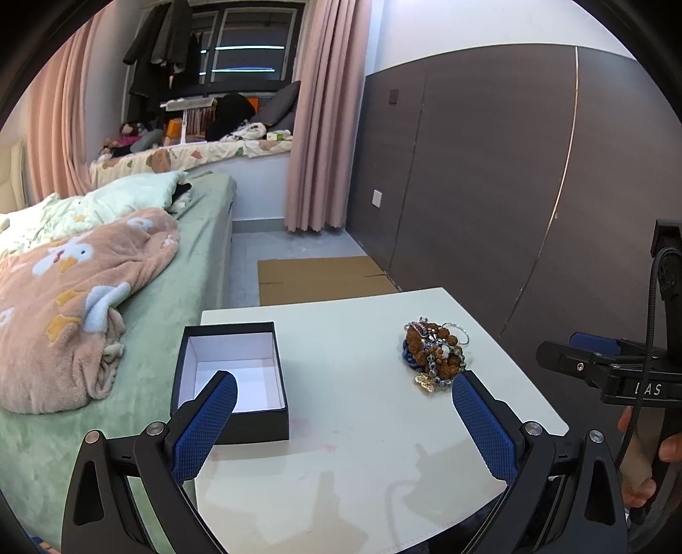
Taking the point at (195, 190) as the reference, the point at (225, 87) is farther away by 68 centimeters.
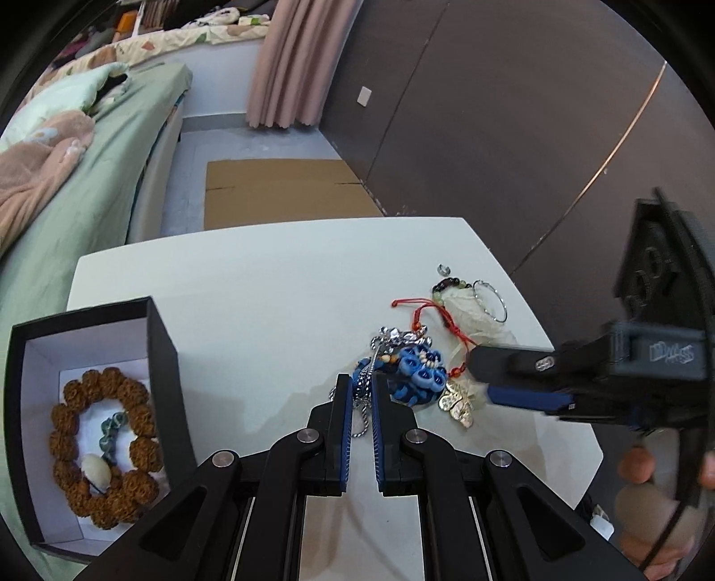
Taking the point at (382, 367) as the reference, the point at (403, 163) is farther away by 71 centimeters.
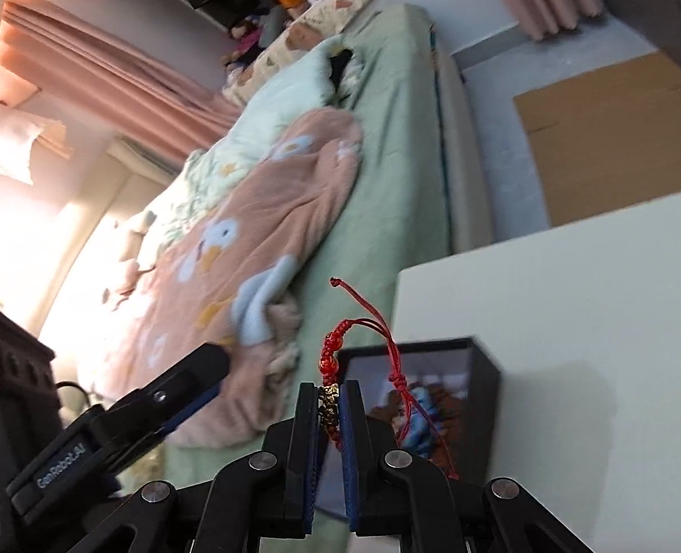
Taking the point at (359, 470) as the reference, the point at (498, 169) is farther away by 84 centimeters.
